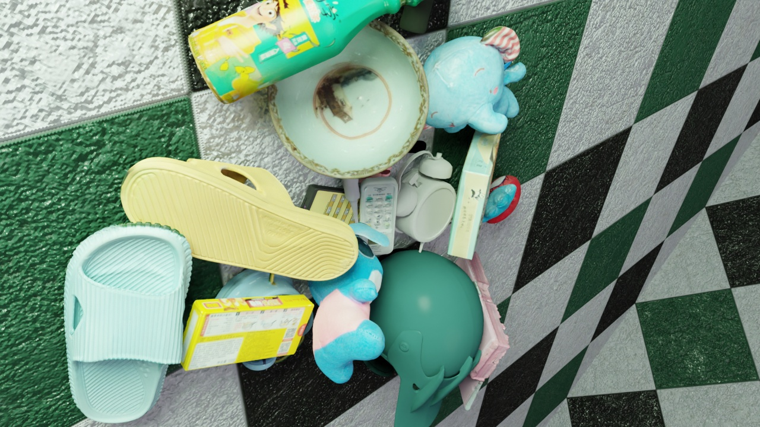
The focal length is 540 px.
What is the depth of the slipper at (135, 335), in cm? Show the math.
Edge pixels: (128, 223), (128, 421)
True size parallel to the image plane ≈ 19.9 cm
Size in the image = 421 - 223 = 198 px
Distance from the camera = focal length × true size / size in the image = 540 × 19.9 / 198 = 54.3 cm
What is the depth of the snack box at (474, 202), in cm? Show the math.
Edge pixels: (484, 134), (459, 257)
True size parallel to the image plane ≈ 19.0 cm
Size in the image = √((484 - 459)² + (257 - 134)²) = 126 px
Distance from the camera = focal length × true size / size in the image = 540 × 19.0 / 126 = 81.4 cm
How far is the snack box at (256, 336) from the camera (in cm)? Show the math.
Edge pixels: (183, 335), (305, 329)
True size parallel to the image plane ≈ 14.0 cm
Size in the image = √((305 - 183)² + (335 - 329)²) = 122 px
Distance from the camera = focal length × true size / size in the image = 540 × 14.0 / 122 = 62.0 cm
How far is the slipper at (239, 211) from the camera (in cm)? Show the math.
Edge pixels: (121, 191), (356, 239)
True size parallel to the image plane ≈ 25.7 cm
Size in the image = √((356 - 121)² + (239 - 191)²) = 240 px
Distance from the camera = focal length × true size / size in the image = 540 × 25.7 / 240 = 57.8 cm
